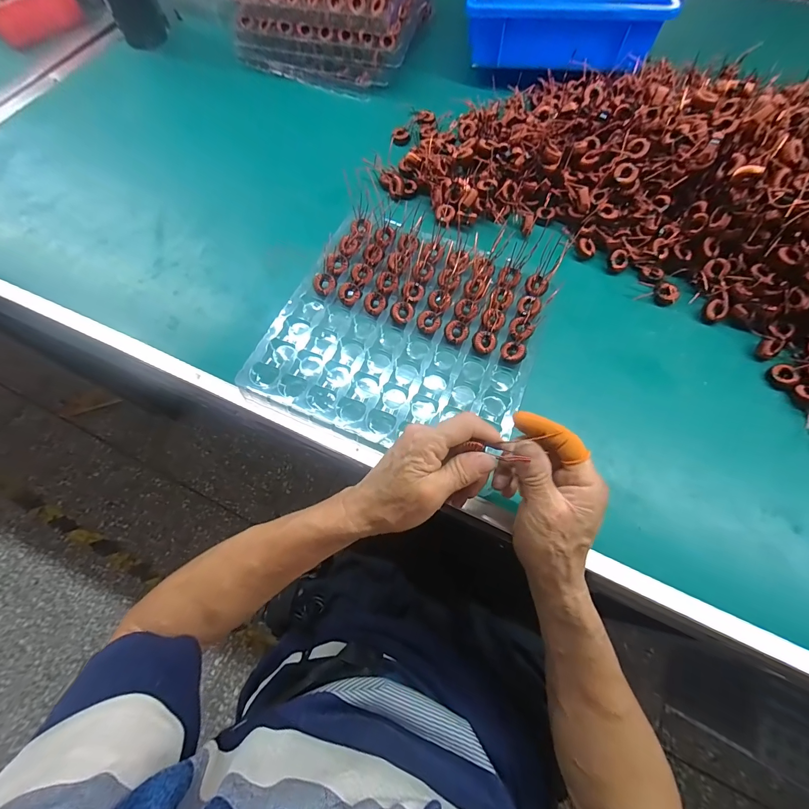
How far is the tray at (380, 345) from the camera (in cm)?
42.1
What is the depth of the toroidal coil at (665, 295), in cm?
45.7
